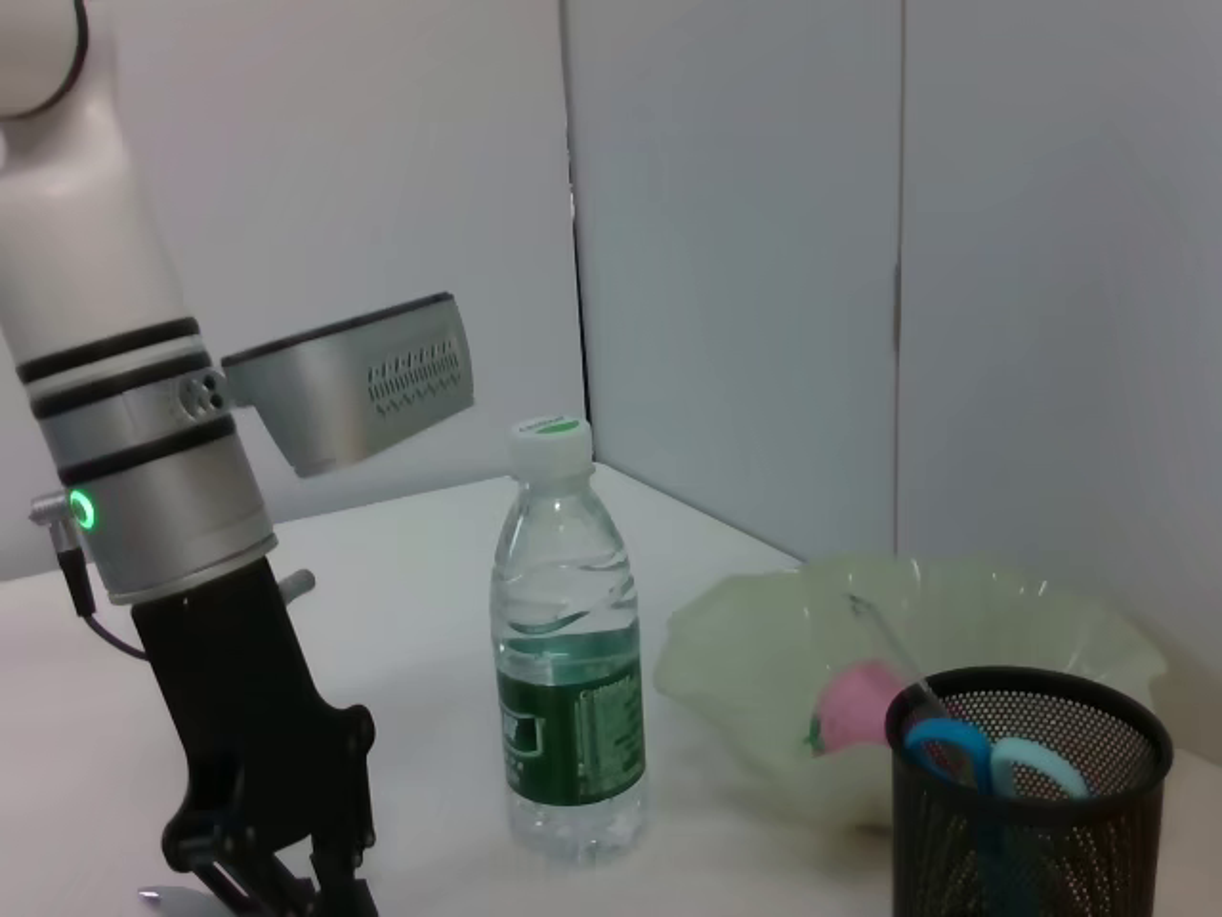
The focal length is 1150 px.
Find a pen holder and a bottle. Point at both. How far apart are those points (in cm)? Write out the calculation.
Pen holder: pixel (1020, 822), depth ≈ 32.3 cm
Bottle: pixel (571, 652), depth ≈ 44.3 cm
Gap in the image plane ≈ 13.2 cm
Depth gap = 44.3 - 32.3 = 12.0 cm
Straight-line distance = sqrt(gap in the image plane^2 + depth gap^2) = sqrt(13.2^2 + 12.0^2) = 17.8 cm
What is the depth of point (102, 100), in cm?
35.1
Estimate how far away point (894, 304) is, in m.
0.635
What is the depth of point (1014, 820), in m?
0.324
